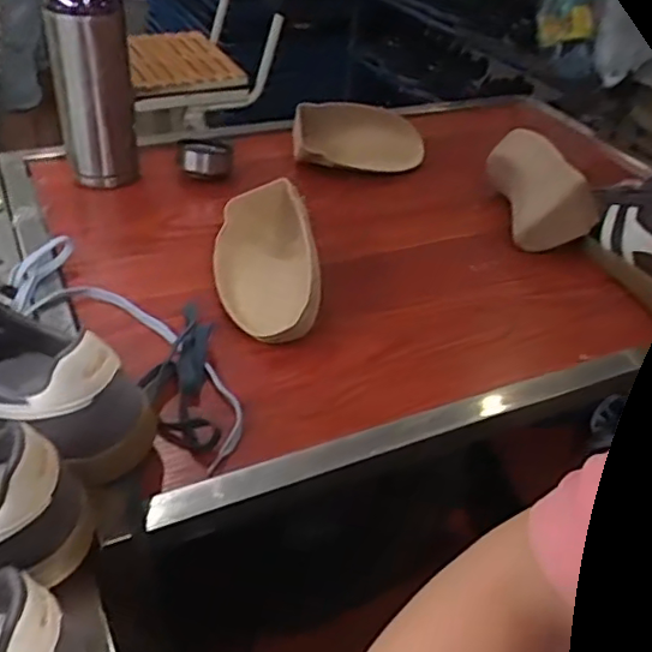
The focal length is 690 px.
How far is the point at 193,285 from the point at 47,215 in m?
0.21

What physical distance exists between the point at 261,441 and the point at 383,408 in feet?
0.34

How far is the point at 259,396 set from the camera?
1.784 feet

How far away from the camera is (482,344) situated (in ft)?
2.00

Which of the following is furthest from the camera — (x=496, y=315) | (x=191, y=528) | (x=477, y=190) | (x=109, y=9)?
(x=477, y=190)

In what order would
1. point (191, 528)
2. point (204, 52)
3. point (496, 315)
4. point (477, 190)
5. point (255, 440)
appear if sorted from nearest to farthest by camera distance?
point (191, 528) < point (255, 440) < point (496, 315) < point (477, 190) < point (204, 52)

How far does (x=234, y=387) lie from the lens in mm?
552

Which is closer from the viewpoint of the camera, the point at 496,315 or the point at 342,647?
the point at 496,315

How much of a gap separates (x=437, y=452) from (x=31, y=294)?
0.39 metres

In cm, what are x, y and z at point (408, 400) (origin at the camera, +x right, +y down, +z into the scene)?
(6.5, 5.9, 54.7)

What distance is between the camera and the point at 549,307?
661mm

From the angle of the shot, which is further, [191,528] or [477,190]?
[477,190]

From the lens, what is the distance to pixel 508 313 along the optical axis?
650 millimetres

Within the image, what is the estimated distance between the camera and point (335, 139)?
2.844 ft

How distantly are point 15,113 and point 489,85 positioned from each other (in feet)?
4.25

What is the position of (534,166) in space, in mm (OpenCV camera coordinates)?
(225, -172, 748)

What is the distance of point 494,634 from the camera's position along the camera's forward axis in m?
0.31

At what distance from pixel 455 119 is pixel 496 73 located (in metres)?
1.11

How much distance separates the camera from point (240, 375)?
56.1 cm

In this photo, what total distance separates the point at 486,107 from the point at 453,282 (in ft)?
1.46

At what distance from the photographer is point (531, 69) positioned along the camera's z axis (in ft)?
6.30

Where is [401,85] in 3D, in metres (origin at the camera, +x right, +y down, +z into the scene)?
(0.244, -0.774, 2.238)

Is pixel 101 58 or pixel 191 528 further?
pixel 101 58
